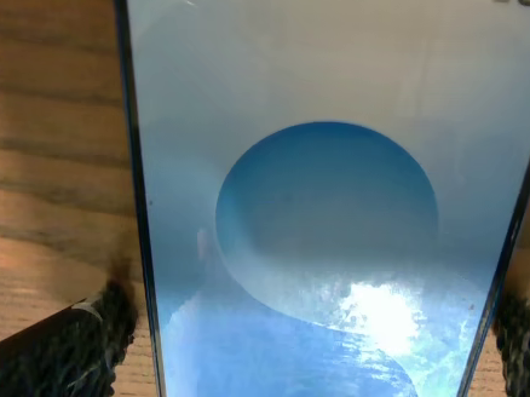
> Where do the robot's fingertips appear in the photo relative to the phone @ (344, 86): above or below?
Below.
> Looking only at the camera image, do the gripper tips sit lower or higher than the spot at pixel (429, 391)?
Higher.
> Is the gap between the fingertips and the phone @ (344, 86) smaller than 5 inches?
Yes.
